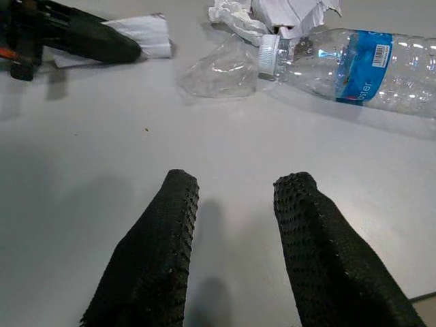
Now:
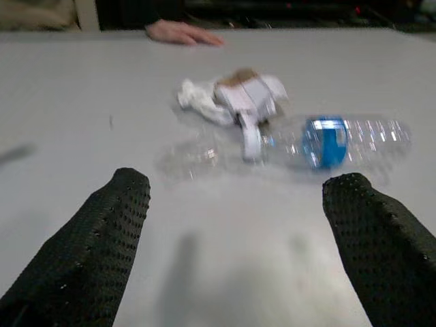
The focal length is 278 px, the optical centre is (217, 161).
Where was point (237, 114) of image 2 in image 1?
[275, 27]
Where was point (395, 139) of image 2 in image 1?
out of view
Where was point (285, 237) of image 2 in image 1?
[316, 167]
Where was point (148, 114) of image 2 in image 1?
[173, 29]
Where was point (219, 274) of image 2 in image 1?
[234, 199]
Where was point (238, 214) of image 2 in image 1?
[264, 139]
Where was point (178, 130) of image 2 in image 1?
[205, 47]
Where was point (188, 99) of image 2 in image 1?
[219, 13]
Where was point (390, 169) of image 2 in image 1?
out of view
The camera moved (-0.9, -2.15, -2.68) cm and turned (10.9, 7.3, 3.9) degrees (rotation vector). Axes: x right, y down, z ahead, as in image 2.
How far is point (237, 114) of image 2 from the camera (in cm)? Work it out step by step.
In image 1: (275, 27)
Lens distortion: small
Corrected for the turn = (275, 27) rotated by (-10.9, -7.3, -3.9) degrees = (229, 87)
Disparity in y = 87 - 114 = -27 px
Pixels from centre = 87 - 161 = -74 px
Depth = (focal length × move down - pixels from centre × move ahead) / disparity = (278 × (-2.15) - (-74) × (-2.68)) / (-27) = (-597.7 - 198.32) / (-27) = -796.02 / (-27) = 29.5 cm
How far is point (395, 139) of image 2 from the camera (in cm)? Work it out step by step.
In image 1: out of view, so can't triangulate
Depth by eye ≈ 30.8 cm
